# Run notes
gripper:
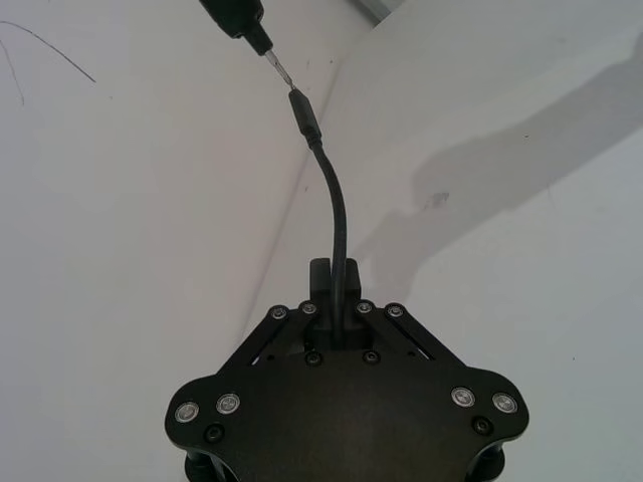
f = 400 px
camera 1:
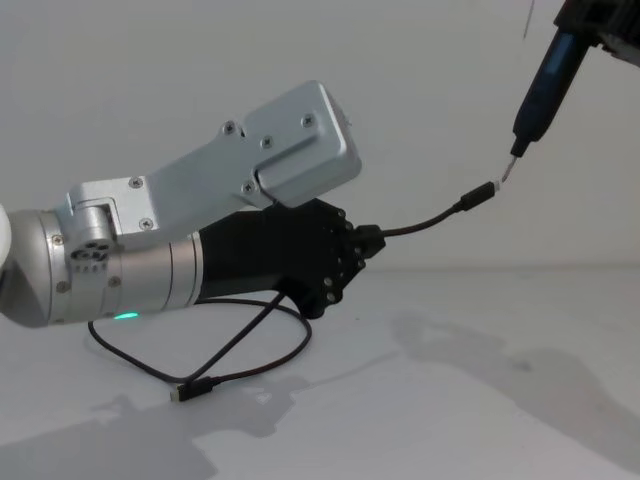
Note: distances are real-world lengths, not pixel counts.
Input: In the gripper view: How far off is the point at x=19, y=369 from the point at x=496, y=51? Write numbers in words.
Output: Sixty-four centimetres.
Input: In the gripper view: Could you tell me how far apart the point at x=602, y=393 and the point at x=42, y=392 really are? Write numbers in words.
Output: Forty-seven centimetres.
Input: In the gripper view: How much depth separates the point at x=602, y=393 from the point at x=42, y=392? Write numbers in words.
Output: Eighteen centimetres.
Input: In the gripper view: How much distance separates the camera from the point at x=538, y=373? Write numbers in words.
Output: Twenty-four centimetres.
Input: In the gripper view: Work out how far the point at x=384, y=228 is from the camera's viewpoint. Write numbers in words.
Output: Forty-five centimetres.
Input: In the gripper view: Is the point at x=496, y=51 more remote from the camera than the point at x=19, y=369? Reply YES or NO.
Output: YES.
